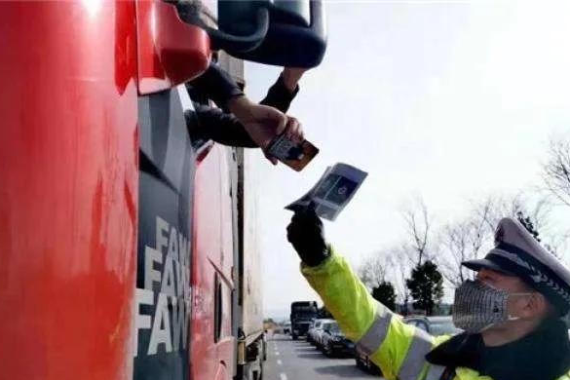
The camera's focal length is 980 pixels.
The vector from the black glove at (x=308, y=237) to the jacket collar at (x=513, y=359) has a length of 46 centimetres.
